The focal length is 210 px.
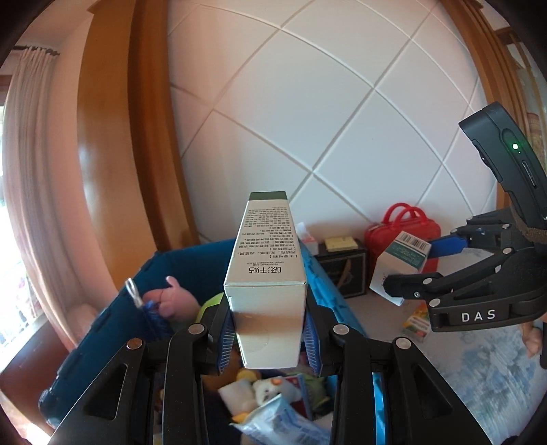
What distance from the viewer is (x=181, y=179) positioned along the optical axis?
631 millimetres

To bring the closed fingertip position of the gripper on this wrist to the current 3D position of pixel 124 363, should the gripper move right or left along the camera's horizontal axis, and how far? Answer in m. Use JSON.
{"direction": "left", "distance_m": 0.050}

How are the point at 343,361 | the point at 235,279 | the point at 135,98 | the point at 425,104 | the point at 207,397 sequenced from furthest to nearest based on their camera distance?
the point at 425,104 > the point at 135,98 > the point at 207,397 > the point at 235,279 > the point at 343,361

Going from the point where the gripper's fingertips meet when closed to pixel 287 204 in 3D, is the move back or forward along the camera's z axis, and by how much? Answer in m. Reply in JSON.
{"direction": "forward", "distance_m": 0.037}

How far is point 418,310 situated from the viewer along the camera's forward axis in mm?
500

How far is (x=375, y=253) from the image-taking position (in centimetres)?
61.4

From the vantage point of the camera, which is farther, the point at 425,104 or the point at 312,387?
the point at 425,104

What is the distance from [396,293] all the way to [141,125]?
0.777 meters

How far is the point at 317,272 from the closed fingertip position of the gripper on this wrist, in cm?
21.0

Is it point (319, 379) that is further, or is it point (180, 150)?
point (180, 150)

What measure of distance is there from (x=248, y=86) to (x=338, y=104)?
1.049 ft

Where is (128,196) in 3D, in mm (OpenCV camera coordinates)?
(-460, -121, 568)

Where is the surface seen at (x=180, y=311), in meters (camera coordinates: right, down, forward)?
(-0.180, 0.155, 0.376)

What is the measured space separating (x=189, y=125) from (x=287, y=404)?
2.627ft

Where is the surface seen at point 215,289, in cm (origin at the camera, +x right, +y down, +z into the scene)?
(-16.7, 17.1, 61.6)

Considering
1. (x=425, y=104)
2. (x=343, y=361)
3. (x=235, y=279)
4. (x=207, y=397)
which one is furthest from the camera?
(x=425, y=104)

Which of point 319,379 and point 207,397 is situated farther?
point 319,379

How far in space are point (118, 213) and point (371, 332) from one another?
2.924 ft

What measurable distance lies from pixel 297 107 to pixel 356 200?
1.257 ft

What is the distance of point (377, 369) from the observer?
0.197 feet

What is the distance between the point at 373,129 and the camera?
2.039ft

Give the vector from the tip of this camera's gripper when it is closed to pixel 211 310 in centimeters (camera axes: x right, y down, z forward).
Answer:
(-2.8, 0.2, -3.8)

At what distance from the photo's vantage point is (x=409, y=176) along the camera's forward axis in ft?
2.176

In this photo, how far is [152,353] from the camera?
64mm

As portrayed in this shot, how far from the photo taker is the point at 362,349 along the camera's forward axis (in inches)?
2.43

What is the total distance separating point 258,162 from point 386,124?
1.644ft

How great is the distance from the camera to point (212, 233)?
76.3 cm
